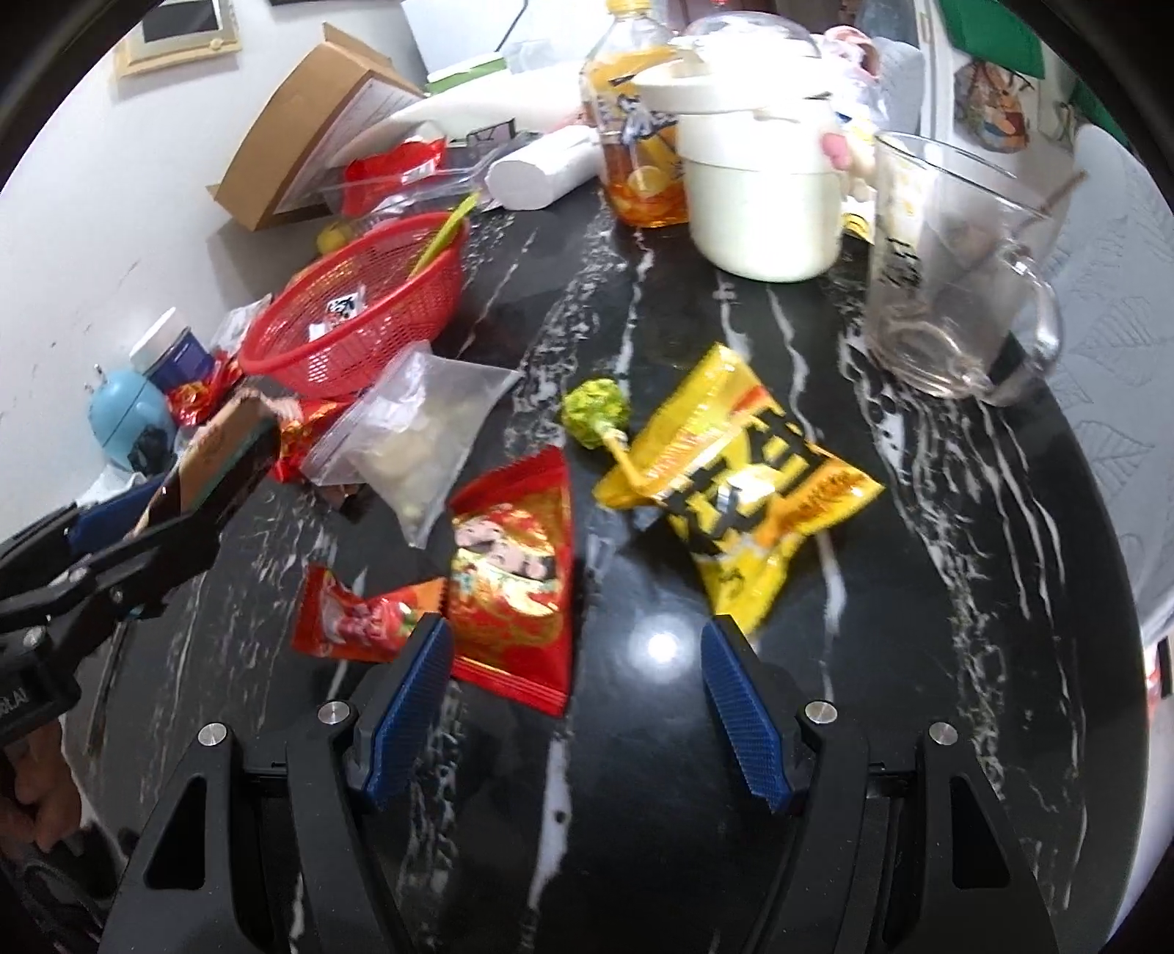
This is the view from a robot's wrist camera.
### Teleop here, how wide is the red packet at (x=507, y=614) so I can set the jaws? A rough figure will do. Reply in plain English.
My estimate is 0.04 m.

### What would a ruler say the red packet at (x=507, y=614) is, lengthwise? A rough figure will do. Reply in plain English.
I'd say 0.08 m.

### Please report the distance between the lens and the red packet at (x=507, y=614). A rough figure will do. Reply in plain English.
The red packet at (x=507, y=614) sits about 0.13 m away.

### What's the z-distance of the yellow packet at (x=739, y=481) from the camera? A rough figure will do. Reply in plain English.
Its depth is about 0.13 m.

